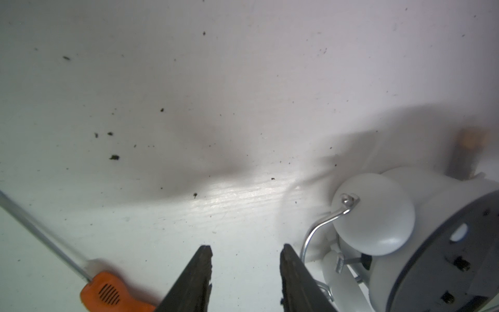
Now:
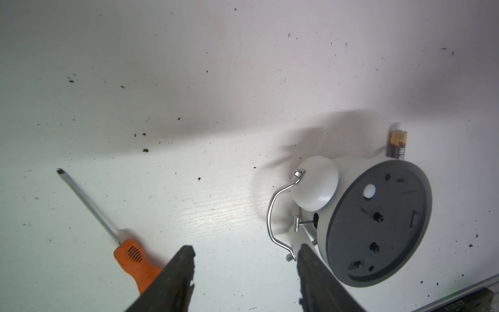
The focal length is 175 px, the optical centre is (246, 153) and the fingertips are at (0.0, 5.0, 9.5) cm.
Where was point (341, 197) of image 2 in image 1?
[420, 246]
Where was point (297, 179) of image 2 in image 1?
[346, 208]
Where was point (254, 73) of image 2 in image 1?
[280, 38]
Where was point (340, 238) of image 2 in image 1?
[408, 296]
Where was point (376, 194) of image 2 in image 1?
[467, 234]
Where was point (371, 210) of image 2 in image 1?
[453, 255]
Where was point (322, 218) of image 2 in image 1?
[383, 267]
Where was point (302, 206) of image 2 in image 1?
[352, 246]
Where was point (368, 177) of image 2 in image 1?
[463, 217]
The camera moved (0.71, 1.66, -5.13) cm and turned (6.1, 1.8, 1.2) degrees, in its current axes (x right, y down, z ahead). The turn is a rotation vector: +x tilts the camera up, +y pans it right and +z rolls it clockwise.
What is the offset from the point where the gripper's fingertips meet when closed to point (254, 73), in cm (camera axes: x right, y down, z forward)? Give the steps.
Same point in image 1: (280, 38)
Lens distortion: small
Without the rotation = (280, 38) rotated by (-6.1, -1.8, -1.2) degrees = (270, 63)
Disparity in x = 270 - 254 = 16 px
Pixels from centre = 270 - 246 = 24 px
Depth = (focal length * move right - pixels from centre * move ahead) / disparity = (175 * 0.71 - 24 * (-5.13)) / 16 = (124.25 - (-123.12)) / 16 = 247.37 / 16 = 15.5 cm
Right of the camera ~ 0.7 cm
Down from the camera ~ -6.6 cm
Offset = (right, down, depth) - fingertips = (0.7, -6.6, 15.5) - (0.0, 5.0, 9.5) = (0.7, -11.6, 6.0) cm
Would closing now pinch that exact spot? no
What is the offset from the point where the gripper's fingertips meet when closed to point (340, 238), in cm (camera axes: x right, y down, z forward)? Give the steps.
Same point in image 1: (408, 296)
Lens distortion: small
Without the rotation = (408, 296) rotated by (-6.1, -1.8, -1.2) degrees = (417, 321)
Disparity in y = 321 - 238 = 83 px
Pixels from centre = 321 - 153 = 168 px
Depth = (focal length * move down - pixels from centre * move ahead) / disparity = (175 * 1.66 - 168 * (-5.13)) / 83 = (290.5 - (-861.84)) / 83 = 1152.34 / 83 = 13.9 cm
Right of the camera ~ 7.4 cm
Down from the camera ~ 6.3 cm
Offset = (right, down, depth) - fingertips = (7.4, 6.3, 13.9) - (0.0, 5.0, 9.5) = (7.4, 1.3, 4.4) cm
Would closing now pinch that exact spot? no
